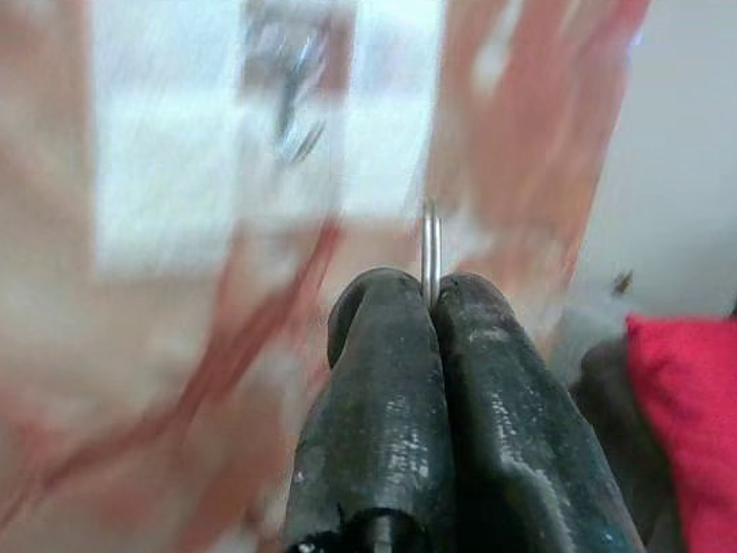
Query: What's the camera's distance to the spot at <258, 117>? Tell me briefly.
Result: The depth of the spot at <258, 117> is 13.4 cm.
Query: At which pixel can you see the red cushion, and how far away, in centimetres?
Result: <711, 420>, 67.2 cm
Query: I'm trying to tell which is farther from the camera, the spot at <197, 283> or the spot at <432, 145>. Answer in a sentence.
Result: Between the spot at <197, 283> and the spot at <432, 145>, the object deeper in the scene is the spot at <432, 145>.
